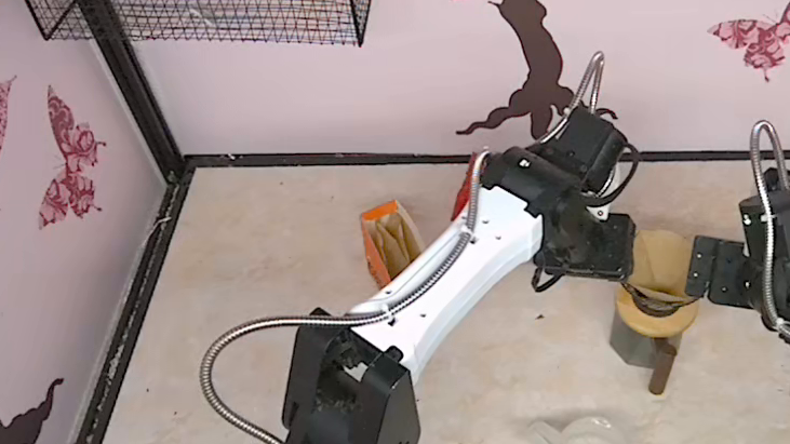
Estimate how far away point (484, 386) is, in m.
0.984
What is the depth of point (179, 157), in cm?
123.6
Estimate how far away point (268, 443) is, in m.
0.574
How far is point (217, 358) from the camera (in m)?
0.541
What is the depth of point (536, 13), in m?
1.092
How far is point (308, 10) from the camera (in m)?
0.864
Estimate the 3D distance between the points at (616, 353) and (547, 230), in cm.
38.7
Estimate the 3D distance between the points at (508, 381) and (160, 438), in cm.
42.4
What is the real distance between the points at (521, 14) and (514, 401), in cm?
53.1
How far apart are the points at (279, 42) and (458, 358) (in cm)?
44.2
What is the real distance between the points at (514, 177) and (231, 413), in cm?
28.9
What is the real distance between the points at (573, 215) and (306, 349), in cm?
26.0
